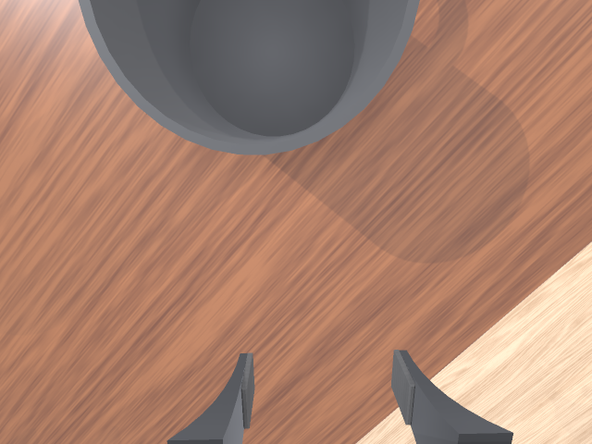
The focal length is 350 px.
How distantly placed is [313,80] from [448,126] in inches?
3.08

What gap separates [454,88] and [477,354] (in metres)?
1.19

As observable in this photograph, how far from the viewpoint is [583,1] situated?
6.96 inches

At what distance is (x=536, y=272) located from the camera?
21.5 centimetres

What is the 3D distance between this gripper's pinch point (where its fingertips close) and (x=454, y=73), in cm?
16.3

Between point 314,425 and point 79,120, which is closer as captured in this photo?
point 79,120

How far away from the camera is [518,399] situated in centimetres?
118.7

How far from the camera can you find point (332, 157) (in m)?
0.20

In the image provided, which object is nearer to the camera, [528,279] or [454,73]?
[454,73]

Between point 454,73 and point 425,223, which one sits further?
point 425,223

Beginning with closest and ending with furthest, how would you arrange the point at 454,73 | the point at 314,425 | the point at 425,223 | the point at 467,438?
the point at 467,438 → the point at 454,73 → the point at 425,223 → the point at 314,425

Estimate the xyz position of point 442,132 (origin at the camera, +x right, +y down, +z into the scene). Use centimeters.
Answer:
(8.1, -4.9, 19.4)

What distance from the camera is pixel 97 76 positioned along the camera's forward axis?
0.612 ft

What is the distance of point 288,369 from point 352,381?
0.04 m

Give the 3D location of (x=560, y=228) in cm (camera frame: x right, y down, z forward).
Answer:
(15.7, 0.4, 20.8)

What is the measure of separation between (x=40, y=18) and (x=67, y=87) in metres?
0.03

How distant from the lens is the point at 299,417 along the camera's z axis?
0.24 m

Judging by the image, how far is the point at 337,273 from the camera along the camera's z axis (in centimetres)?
21.6

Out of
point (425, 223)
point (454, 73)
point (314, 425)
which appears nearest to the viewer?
point (454, 73)

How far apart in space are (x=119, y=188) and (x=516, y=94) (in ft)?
0.74

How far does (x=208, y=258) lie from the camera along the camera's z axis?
213 millimetres

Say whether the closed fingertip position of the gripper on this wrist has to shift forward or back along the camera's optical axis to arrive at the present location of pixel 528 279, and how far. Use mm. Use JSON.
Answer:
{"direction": "forward", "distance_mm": 96}

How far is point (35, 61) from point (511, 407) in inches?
59.65

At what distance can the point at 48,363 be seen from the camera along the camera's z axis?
23.3 centimetres

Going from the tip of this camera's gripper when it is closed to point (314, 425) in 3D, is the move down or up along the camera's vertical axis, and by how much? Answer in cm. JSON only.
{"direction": "down", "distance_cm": 9.2}

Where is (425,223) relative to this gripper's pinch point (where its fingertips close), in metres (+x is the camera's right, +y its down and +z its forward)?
(0.067, -0.050, 0.086)

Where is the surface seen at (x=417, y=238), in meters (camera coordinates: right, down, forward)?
(0.073, 0.010, 0.210)
